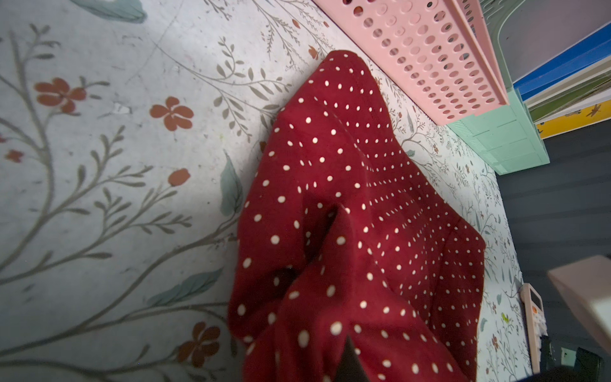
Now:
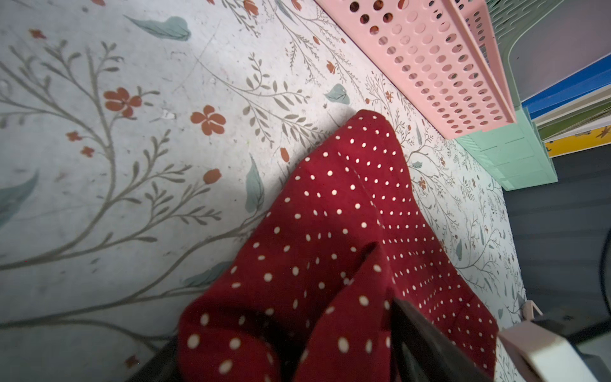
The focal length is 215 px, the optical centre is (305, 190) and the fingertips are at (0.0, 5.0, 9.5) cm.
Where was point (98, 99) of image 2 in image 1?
[28, 92]
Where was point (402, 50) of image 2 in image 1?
[389, 32]
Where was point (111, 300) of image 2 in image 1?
[54, 333]
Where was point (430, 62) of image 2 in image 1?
[418, 44]
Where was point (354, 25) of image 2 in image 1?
[337, 6]
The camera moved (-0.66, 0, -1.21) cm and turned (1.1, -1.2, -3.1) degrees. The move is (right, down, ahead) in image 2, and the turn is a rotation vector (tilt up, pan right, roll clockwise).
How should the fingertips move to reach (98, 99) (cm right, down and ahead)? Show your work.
Match in image 1: (28, 92)
Lens distortion: small
With the camera's turn undone = (28, 92) rotated by (-1.1, 1.2, 3.1) degrees = (47, 85)
Disparity in x = 47 - 98 = -51 px
Pixels from centre = 47 - 305 = -258 px
Depth = (focal length * move right - pixels from centre * move ahead) / disparity = (215 * (-0.66) - (-258) * (-1.21)) / (-51) = (-141.9 - 312.18) / (-51) = -454.08 / (-51) = 8.9 cm
Right of the camera ≈ -8.6 cm
Down from the camera ≈ -3.6 cm
Offset = (right, down, depth) - fingertips = (-8.6, -3.6, 8.9) - (0.0, 5.0, 9.5) = (-8.6, -8.6, -0.6) cm
Between the fingers? no
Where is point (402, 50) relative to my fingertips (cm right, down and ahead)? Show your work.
Match in image 1: (389, 32)
Lens distortion: small
With the camera's turn undone = (389, 32) rotated by (-1.1, 1.2, 3.1) degrees = (401, 42)
Disparity in y = 42 - 50 = -8 px, too small to triangulate
Depth ≈ 22.3 cm
Right of the camera ≈ 10.1 cm
Down from the camera ≈ -13.6 cm
Offset = (right, down, depth) - fingertips = (10.1, -13.6, 22.3) - (0.0, 5.0, 9.5) = (10.1, -18.6, 12.8) cm
Between the fingers? no
